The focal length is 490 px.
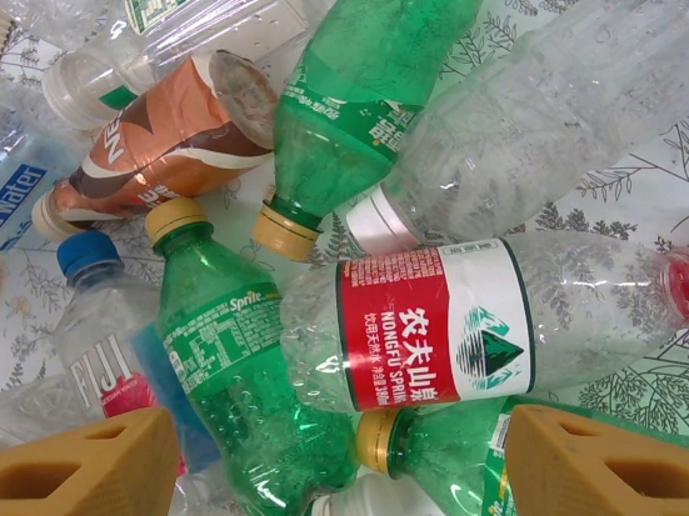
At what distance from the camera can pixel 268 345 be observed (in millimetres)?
212

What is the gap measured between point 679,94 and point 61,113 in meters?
0.30

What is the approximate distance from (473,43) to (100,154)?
196 millimetres

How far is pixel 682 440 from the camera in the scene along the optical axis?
0.569 ft

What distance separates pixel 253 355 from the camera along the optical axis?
0.21 metres

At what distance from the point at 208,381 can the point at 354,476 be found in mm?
77

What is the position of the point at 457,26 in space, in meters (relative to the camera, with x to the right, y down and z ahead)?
(0.049, -0.101, 0.214)

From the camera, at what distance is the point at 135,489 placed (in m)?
0.08

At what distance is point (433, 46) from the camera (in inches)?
8.27

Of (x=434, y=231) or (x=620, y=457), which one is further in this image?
(x=434, y=231)

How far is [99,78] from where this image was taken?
266 mm

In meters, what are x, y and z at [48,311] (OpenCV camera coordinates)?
(-0.197, 0.036, 0.322)

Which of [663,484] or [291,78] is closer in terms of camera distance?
[663,484]

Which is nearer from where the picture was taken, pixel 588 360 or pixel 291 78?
pixel 588 360

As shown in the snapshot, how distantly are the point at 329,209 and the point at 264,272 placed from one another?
43 millimetres

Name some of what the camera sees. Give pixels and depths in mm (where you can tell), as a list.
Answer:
- green Sprite bottle [238, 379]: 209 mm
- red-labelled clear bottle [438, 322]

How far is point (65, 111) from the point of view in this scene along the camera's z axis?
277 mm

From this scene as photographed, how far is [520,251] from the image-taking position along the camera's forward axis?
0.18 metres
